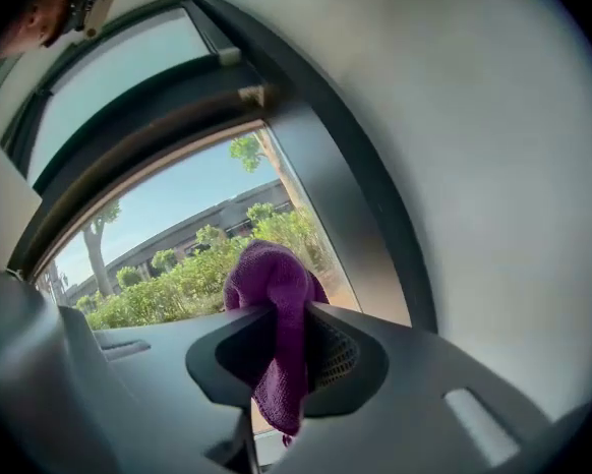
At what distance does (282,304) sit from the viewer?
96 mm

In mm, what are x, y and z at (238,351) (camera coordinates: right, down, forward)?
(-27, 55, 63)

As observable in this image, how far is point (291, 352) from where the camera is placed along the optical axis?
3.64 inches

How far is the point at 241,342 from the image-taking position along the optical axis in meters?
0.065

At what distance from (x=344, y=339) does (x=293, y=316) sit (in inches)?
1.55

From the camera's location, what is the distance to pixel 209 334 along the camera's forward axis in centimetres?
5.7

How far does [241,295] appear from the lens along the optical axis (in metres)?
0.093

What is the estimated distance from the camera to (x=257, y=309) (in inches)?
3.37

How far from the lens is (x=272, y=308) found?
0.296 ft

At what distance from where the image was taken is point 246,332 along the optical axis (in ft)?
0.222

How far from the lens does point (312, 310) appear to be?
9.0 centimetres

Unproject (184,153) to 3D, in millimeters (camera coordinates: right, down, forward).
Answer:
(-189, -140, 205)

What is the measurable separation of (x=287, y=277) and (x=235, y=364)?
58mm

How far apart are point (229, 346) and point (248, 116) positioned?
300mm

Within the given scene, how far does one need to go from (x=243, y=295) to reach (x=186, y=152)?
26.0 cm

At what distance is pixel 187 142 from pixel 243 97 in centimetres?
12.0

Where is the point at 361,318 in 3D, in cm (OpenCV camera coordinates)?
(3.6, 4.5, 7.6)
